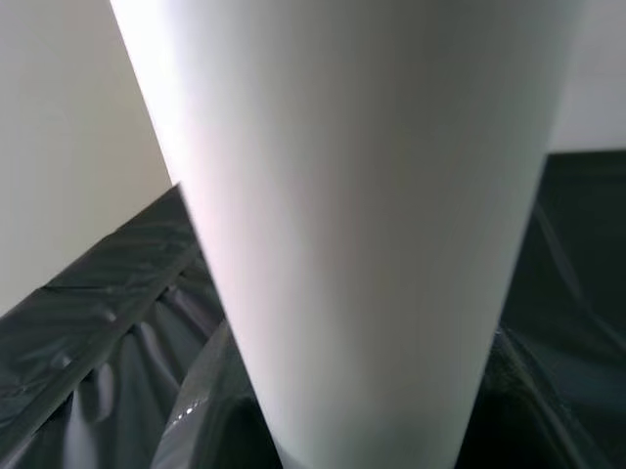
Operator: depth of the spot at x=111, y=451
Tell me briefly.
Robot: 8.6 inches from the camera.
Operator: What's the z-distance of the spot at x=438, y=172 from the camera? Tell me briefly.
Robot: About 1.8 inches.
Operator: What distance separates the spot at x=463, y=103 from the camera? Tell me briefly.
Robot: Estimated at 1.7 inches.
